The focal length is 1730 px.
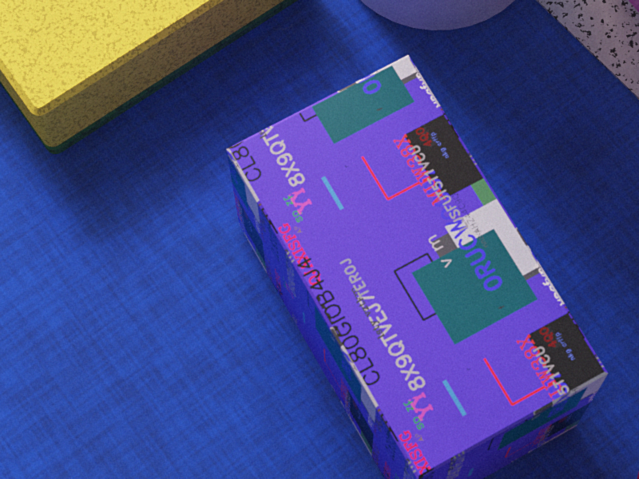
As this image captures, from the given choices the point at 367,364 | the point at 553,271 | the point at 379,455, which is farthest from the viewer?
the point at 553,271

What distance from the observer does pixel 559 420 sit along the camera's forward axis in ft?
1.751

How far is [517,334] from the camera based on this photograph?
1.649ft

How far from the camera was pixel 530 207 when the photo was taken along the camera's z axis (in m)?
0.592

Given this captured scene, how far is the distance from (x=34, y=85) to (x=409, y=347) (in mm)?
159

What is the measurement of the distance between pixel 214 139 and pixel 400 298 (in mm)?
124

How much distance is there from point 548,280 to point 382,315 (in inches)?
1.97

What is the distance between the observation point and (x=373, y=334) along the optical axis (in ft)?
1.651

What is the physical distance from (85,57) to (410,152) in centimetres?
12.0

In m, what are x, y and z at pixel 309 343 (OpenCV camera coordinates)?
(-0.003, 0.034, 0.570)

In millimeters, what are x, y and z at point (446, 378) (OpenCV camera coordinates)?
(37, 40, 499)

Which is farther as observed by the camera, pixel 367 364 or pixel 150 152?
pixel 150 152

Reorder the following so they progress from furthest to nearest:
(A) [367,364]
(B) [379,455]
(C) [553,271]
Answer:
(C) [553,271] > (B) [379,455] > (A) [367,364]

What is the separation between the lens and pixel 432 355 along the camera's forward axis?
501mm

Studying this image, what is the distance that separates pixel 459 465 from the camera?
50.9cm

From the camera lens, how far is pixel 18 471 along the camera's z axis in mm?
565

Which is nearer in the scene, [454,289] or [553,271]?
[454,289]

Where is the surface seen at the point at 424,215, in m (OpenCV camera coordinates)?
(0.031, -0.007, 0.515)

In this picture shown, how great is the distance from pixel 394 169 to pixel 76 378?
5.31 inches

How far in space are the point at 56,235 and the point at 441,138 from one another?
14.7cm

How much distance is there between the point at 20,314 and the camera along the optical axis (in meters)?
0.582

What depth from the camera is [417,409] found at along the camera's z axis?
1.628 ft
